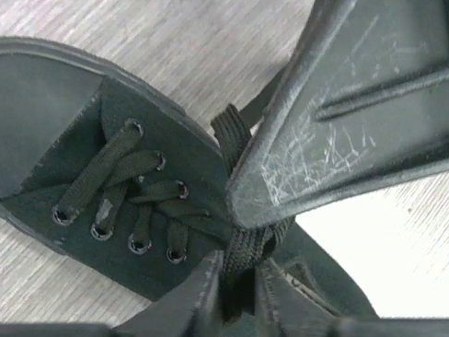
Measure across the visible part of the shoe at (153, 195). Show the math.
Physical span ~ 8.4 cm
Edges: (121, 283), (185, 113)
Span in the image = sqrt((185 - 121)**2 + (283 - 113)**2) = 182 px
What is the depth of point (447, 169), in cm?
10.7
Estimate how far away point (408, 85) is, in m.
0.103
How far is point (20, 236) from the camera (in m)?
0.196
